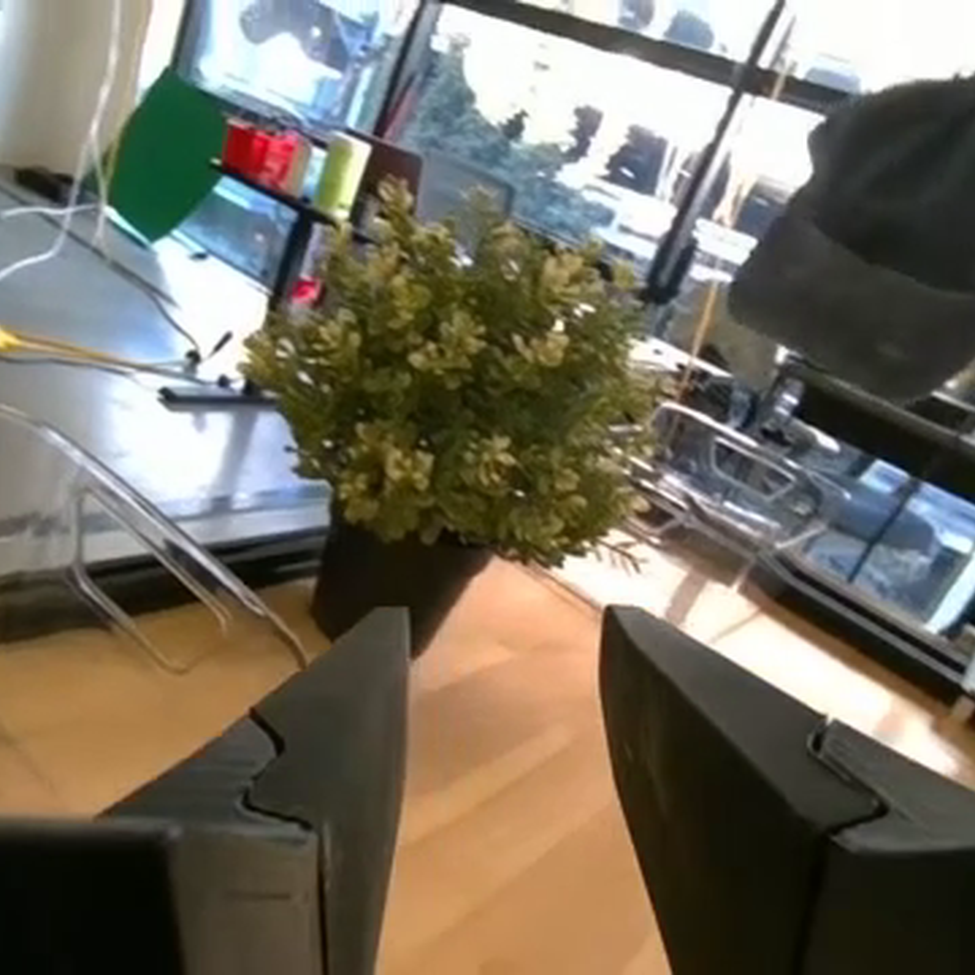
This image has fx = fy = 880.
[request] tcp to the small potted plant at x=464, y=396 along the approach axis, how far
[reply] 0.246 meters
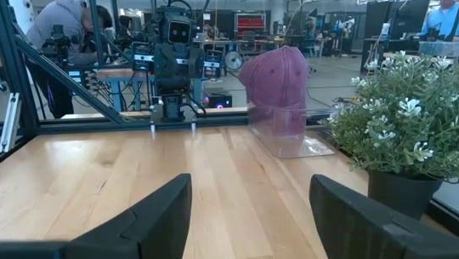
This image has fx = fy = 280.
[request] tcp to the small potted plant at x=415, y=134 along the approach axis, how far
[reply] 0.186 meters
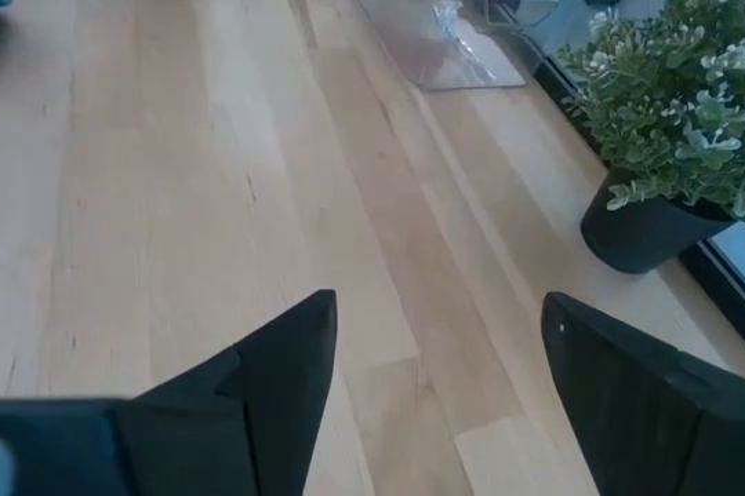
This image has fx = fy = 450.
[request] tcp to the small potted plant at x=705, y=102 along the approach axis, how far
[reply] 0.126 meters
